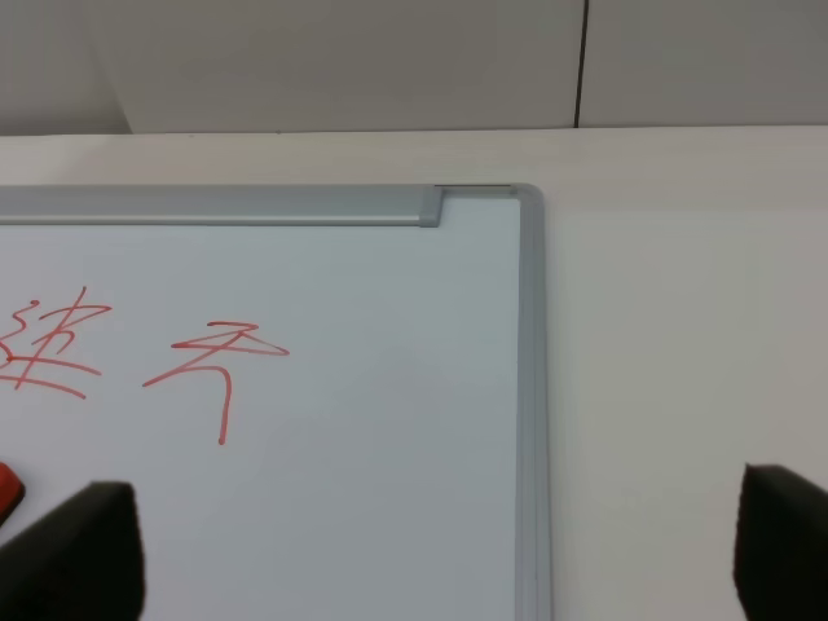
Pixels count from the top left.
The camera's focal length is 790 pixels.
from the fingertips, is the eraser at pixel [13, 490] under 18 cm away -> No
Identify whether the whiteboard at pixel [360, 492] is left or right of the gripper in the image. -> Left
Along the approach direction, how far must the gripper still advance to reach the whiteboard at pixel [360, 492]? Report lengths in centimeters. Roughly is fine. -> 26 cm
